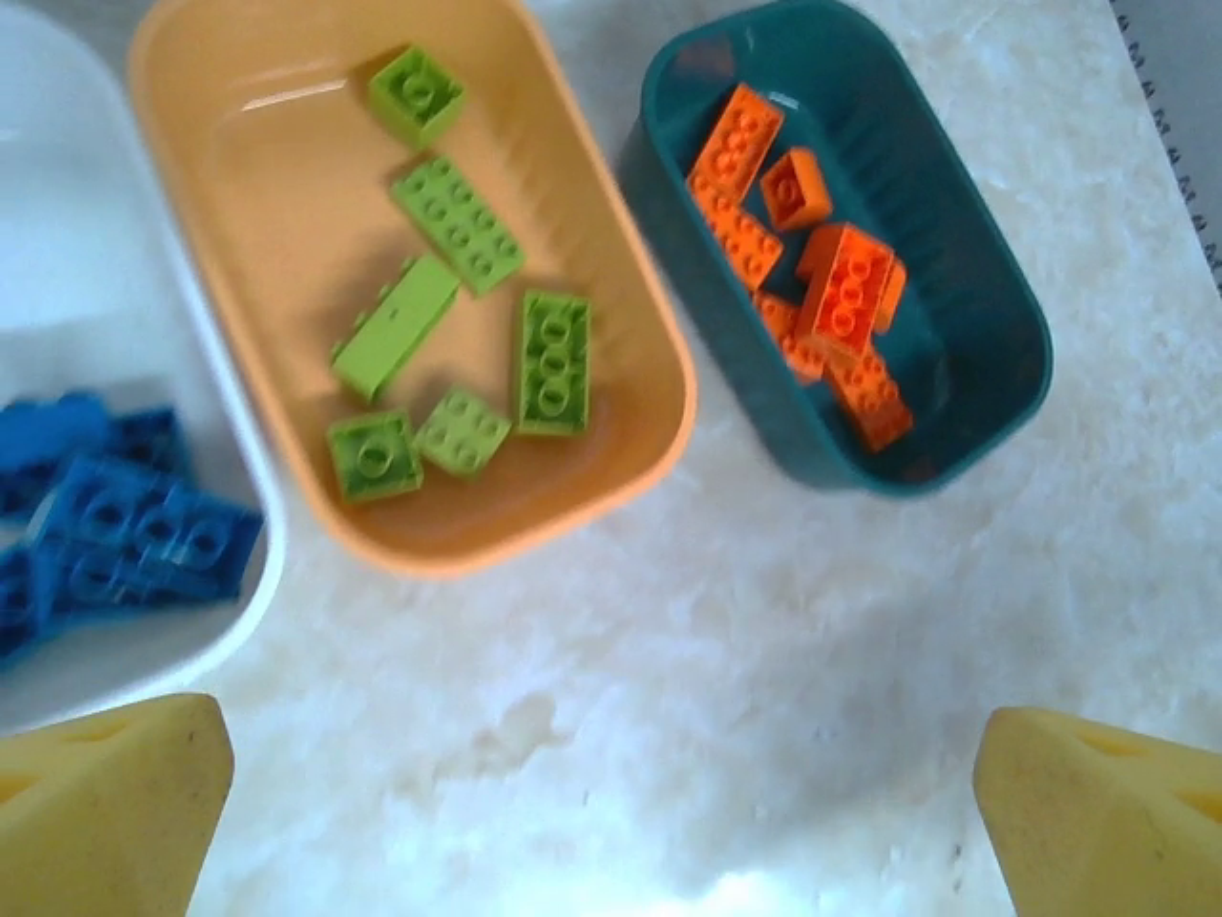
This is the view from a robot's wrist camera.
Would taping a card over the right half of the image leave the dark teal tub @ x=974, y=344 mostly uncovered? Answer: no
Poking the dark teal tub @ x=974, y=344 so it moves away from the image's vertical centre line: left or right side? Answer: left
